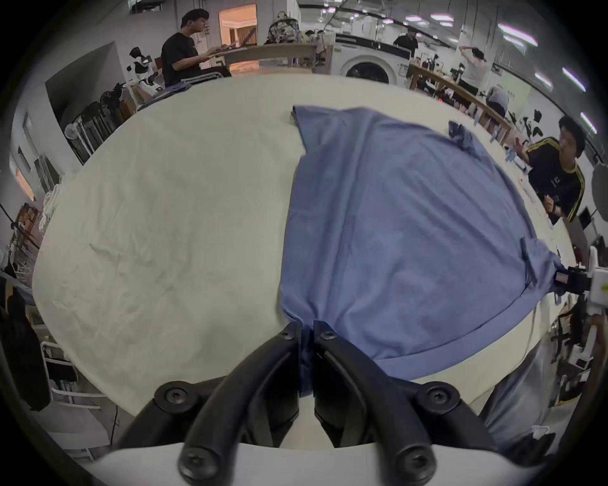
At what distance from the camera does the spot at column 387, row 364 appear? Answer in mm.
154 mm
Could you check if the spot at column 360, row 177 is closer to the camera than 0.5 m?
yep
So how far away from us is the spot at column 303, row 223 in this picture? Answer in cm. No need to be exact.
22 cm
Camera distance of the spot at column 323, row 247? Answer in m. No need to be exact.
0.20 m
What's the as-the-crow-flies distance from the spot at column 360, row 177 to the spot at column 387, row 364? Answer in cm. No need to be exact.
24 cm
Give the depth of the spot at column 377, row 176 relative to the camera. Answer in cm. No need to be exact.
25 cm
